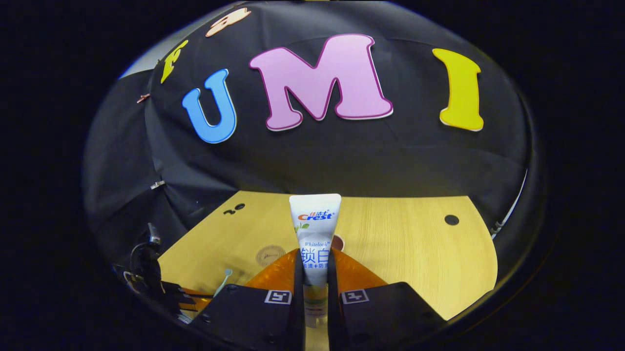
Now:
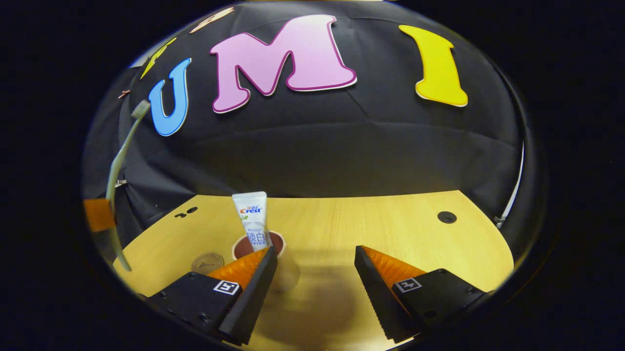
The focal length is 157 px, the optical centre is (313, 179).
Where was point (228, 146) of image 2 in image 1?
[280, 156]
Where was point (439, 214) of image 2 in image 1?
[446, 217]
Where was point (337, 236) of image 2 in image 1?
[369, 231]
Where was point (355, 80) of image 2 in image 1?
[392, 111]
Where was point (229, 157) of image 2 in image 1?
[280, 164]
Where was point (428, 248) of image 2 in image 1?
[431, 243]
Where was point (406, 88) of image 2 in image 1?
[431, 118]
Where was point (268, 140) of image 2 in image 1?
[318, 154]
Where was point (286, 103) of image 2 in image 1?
[334, 127]
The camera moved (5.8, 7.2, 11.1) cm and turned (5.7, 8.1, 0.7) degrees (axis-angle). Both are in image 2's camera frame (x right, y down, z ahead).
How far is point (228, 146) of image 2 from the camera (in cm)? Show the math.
Match in image 1: (280, 156)
Lens distortion: too large to triangulate
Depth by eye: about 40.1 cm
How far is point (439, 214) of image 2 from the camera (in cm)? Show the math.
Match in image 1: (446, 217)
Lens distortion: too large to triangulate
Depth by eye: about 26.7 cm
